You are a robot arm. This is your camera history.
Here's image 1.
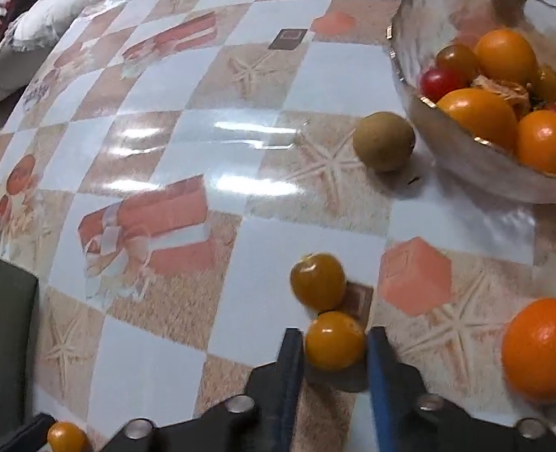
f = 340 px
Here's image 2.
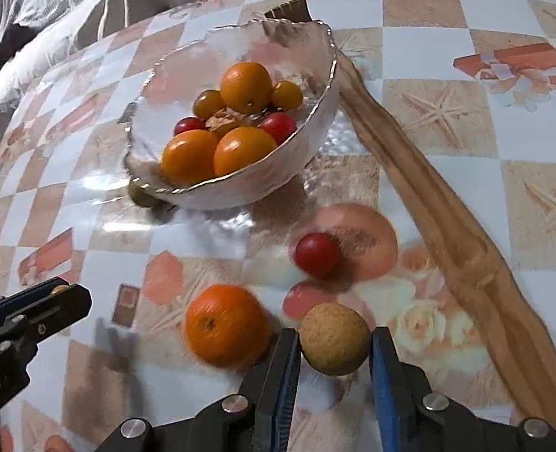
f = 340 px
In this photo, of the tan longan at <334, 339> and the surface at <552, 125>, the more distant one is the surface at <552, 125>.
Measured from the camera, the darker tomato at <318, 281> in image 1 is 119 mm away.
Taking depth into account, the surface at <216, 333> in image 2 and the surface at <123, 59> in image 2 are 345 mm apart.
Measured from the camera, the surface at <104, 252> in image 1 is 175 mm away.
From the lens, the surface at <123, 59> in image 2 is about 330 mm away.
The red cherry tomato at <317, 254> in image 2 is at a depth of 147 mm.
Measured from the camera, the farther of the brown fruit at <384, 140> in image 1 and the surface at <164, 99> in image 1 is the surface at <164, 99> in image 1.
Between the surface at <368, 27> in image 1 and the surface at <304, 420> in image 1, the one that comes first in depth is the surface at <304, 420> in image 1.
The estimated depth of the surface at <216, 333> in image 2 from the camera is 130 mm.
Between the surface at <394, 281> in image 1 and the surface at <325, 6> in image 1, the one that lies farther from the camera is the surface at <325, 6> in image 1.
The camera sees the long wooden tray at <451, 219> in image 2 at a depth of 137 mm.
